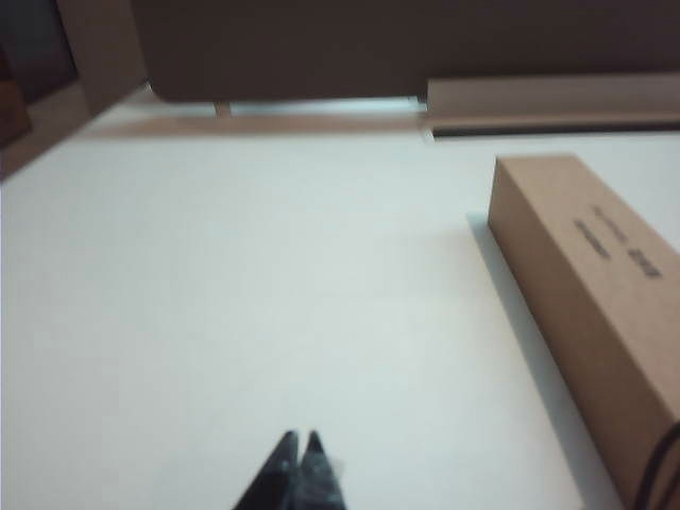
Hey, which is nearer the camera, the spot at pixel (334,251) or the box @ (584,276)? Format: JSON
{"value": "box @ (584,276)"}
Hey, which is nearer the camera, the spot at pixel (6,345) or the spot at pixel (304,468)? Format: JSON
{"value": "spot at pixel (304,468)"}
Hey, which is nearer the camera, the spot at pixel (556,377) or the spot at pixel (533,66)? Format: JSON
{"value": "spot at pixel (556,377)"}
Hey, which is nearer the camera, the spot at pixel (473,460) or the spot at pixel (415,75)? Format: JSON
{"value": "spot at pixel (473,460)"}
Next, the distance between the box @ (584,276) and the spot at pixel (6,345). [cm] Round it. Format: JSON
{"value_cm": 37}
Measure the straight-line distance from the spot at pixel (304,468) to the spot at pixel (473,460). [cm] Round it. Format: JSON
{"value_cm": 19}
